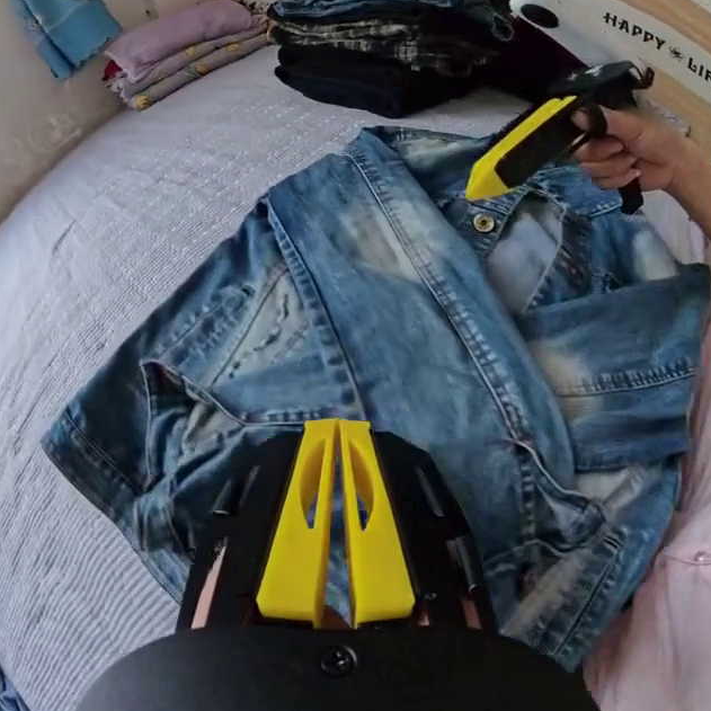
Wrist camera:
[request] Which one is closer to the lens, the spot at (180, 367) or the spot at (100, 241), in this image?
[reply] The spot at (180, 367)
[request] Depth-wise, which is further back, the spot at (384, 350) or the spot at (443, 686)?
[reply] The spot at (384, 350)
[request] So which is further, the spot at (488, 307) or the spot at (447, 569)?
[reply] The spot at (488, 307)
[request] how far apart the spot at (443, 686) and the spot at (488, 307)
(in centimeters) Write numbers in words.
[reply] Twenty-six centimetres
